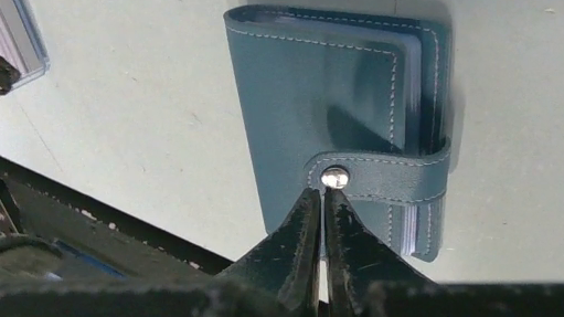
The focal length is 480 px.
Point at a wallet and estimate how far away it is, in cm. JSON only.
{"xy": [341, 73], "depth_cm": 15.4}
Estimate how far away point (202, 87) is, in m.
0.216
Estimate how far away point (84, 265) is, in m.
0.397
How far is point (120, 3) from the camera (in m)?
0.213
